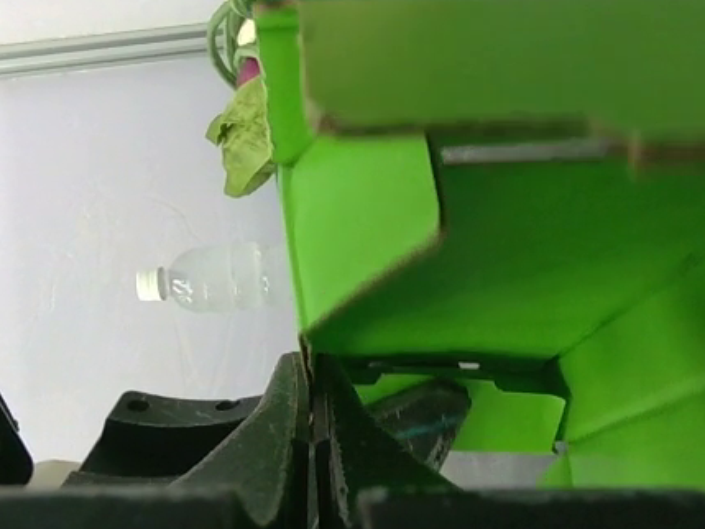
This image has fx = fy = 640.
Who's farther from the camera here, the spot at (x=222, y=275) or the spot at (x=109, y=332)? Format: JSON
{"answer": "spot at (x=109, y=332)"}
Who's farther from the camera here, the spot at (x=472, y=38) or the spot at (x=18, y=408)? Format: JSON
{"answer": "spot at (x=18, y=408)"}
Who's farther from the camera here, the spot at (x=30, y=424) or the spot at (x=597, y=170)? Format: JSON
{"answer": "spot at (x=30, y=424)"}
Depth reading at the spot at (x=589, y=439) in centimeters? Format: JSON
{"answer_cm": 17.0}
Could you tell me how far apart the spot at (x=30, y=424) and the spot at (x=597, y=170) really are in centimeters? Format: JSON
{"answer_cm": 79.4}
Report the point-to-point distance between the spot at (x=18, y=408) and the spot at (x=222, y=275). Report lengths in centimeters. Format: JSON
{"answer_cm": 35.1}
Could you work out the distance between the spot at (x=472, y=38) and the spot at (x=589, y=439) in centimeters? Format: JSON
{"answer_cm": 12.9}
